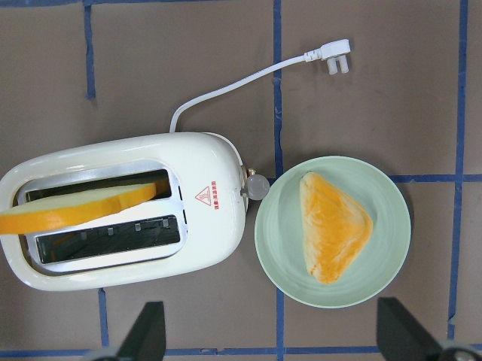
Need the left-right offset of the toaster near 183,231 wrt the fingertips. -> Left 6.5 cm.
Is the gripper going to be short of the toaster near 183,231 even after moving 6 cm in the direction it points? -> Yes.
